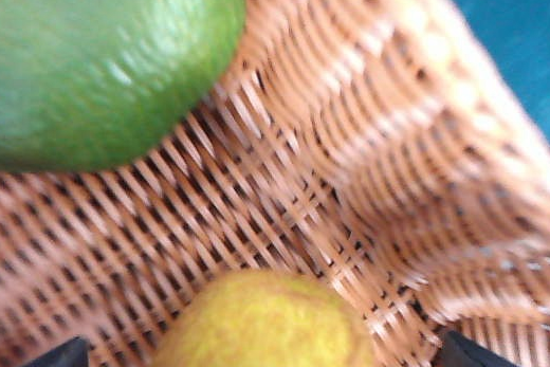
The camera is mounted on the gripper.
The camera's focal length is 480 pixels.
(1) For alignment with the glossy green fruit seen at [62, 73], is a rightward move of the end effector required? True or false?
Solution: False
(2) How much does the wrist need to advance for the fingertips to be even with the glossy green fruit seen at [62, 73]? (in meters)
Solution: 0.007
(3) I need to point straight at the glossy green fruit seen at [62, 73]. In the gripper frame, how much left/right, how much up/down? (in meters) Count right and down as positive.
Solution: [-0.046, -0.066]
